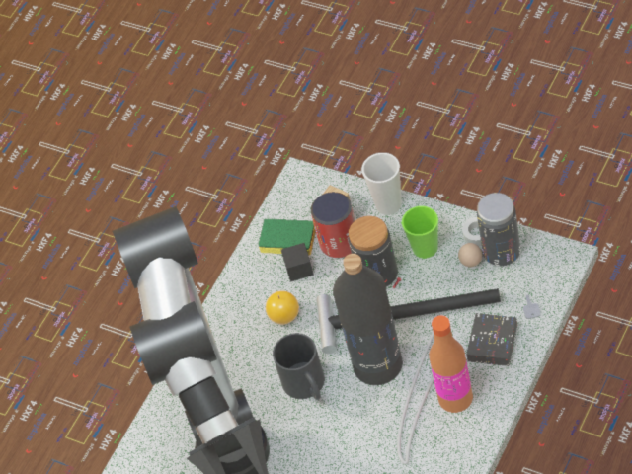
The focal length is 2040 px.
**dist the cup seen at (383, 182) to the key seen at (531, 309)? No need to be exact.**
0.4 metres

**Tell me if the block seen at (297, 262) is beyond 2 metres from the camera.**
Yes

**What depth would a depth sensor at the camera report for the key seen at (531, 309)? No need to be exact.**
3.6 metres

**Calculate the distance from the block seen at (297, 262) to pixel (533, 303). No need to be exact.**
0.4 metres

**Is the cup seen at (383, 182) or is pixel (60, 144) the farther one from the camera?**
Pixel (60, 144)

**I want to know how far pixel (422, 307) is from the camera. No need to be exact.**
3.6 metres

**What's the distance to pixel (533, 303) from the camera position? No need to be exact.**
3.6 metres

